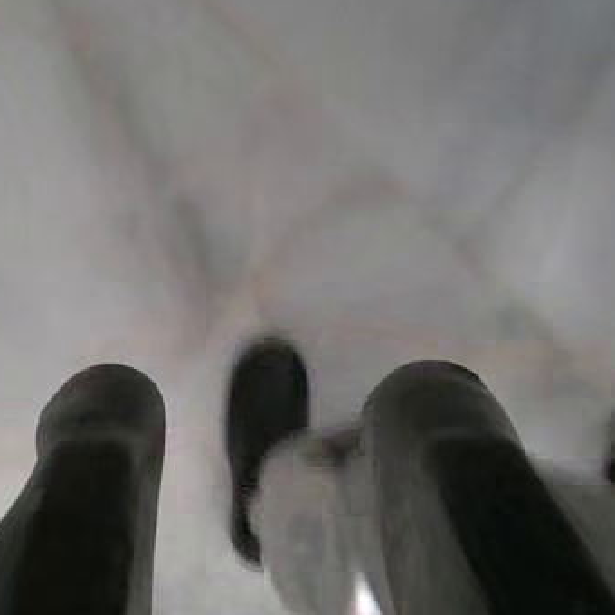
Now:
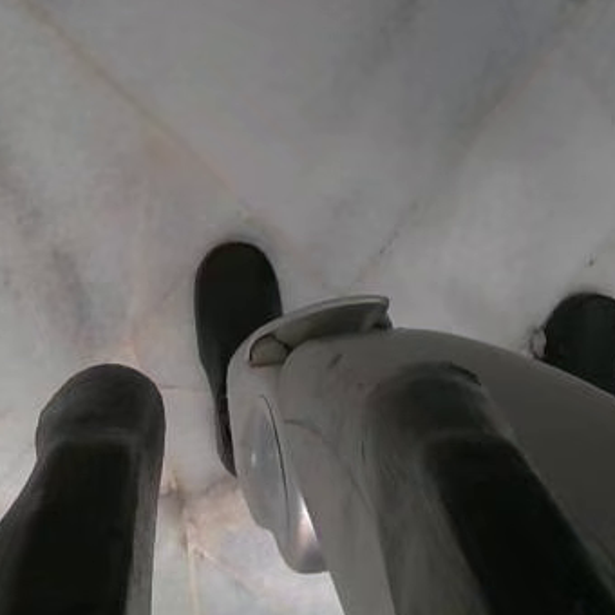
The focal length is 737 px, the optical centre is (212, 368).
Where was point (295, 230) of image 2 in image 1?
[414, 181]
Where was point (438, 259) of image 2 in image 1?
[556, 211]
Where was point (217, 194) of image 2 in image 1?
[339, 145]
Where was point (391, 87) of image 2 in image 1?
[513, 40]
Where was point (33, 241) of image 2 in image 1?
[159, 191]
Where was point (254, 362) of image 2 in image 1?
moved
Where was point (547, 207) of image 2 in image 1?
out of view
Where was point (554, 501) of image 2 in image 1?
on the gripper
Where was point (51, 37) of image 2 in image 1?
out of view
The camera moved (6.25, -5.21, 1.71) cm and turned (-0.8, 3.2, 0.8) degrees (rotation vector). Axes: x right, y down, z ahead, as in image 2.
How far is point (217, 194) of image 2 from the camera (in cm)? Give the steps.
Same point in image 1: (339, 145)
Lens distortion: small
Corrected for the turn = (339, 145) rotated by (0.8, -3.2, -0.8) degrees = (294, 134)
Disparity in x = 294 - 217 = 77 px
Pixels from centre = 294 - 212 = 82 px
Depth = (focal length * move right - pixels from centre * move ahead) / disparity = (737 * 6.25 - 82 * 1.71) / 77 = (4606.25 - 140.22) / 77 = 4466.03 / 77 = 58.0 cm
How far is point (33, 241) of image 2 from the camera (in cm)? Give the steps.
Same point in image 1: (159, 191)
Lens distortion: small
Corrected for the turn = (159, 191) rotated by (0.8, -3.2, -0.8) degrees = (115, 180)
Disparity in x = 115 - 33 = 82 px
Pixels from centre = 115 - 212 = -97 px
Depth = (focal length * move right - pixels from centre * move ahead) / disparity = (737 * 6.25 - (-97) * 1.71) / 82 = (4606.25 - (-165.87)) / 82 = 4772.12 / 82 = 58.2 cm
